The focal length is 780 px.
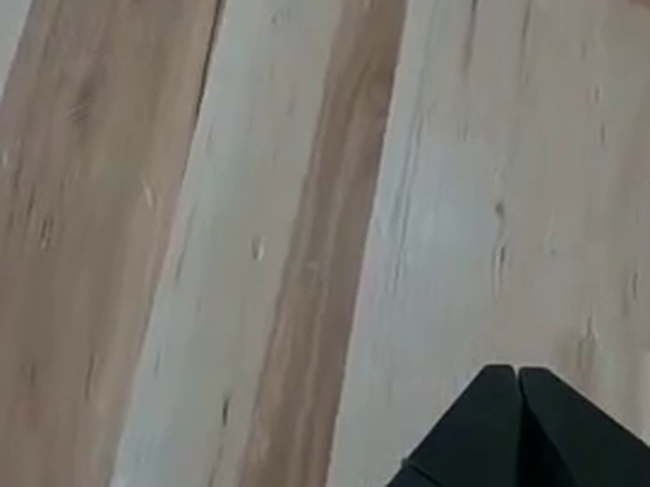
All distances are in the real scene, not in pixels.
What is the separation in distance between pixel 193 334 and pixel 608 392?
0.307 ft

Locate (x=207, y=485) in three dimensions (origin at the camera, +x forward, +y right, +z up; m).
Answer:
(0.166, -0.024, -0.051)

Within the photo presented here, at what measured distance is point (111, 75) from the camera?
193 millimetres

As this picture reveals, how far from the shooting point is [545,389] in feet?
0.310

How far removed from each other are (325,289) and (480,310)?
36 millimetres

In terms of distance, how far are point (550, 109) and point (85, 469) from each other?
13.4cm

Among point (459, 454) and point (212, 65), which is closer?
point (459, 454)

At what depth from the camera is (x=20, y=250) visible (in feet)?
0.595

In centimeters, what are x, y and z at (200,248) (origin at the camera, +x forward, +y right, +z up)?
(18.1, -2.7, -0.1)

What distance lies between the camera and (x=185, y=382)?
0.565 feet

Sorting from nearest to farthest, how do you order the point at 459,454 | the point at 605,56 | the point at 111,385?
the point at 459,454, the point at 111,385, the point at 605,56

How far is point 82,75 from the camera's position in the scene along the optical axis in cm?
19.4

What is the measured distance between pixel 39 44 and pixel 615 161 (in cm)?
14.0

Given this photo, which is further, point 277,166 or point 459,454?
point 277,166

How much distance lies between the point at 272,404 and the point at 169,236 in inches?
1.75

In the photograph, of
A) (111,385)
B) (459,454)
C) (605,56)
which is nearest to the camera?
(459,454)

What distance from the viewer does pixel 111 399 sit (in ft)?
0.564

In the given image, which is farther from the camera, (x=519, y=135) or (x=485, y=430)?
(x=519, y=135)

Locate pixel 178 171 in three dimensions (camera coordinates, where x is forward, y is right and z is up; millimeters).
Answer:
(186, -32, 16)

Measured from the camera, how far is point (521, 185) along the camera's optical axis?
18.4cm

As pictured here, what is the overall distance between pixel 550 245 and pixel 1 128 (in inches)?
5.05

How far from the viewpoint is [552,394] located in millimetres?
92

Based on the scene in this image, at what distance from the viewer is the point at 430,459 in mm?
74
